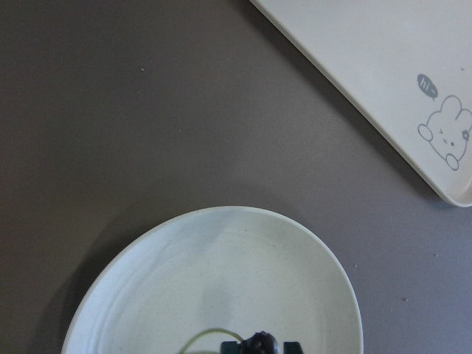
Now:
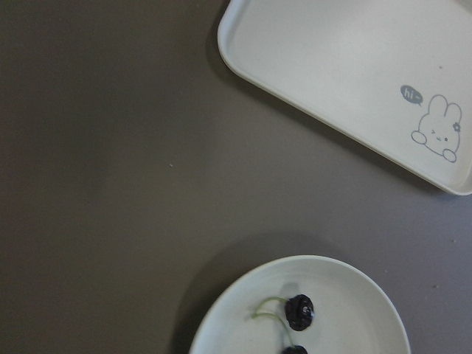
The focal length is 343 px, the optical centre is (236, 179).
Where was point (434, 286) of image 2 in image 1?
[405, 298]
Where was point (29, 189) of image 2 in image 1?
out of view
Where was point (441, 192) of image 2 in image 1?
[435, 198]
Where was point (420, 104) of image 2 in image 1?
[433, 99]
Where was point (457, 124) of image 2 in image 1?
[467, 132]
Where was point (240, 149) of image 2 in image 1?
[231, 79]
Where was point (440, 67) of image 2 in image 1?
[462, 69]
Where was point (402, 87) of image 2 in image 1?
[419, 75]
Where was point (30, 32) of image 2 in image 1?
out of view
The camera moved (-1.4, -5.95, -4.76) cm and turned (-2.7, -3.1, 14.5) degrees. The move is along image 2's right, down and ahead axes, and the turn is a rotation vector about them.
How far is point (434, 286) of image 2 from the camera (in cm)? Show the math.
In image 1: (405, 298)
Lens distortion: small
Without the rotation = (405, 298) rotated by (2.7, 3.1, -14.5) degrees = (449, 235)
Shift in y = 235 − 286 = -51 px
Pixels from centre = 235 − 179 = 56 px
Depth = (focal length × move down − pixels from centre × move ahead) ÷ shift = (343 × (-5.95) − 56 × (-4.76)) ÷ (-51) = (-2040.85 − (-266.56)) ÷ (-51) = -1774.29 ÷ (-51) = 34.8 cm
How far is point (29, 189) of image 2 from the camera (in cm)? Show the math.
In image 1: out of view, so can't triangulate
Depth ≈ 25.8 cm
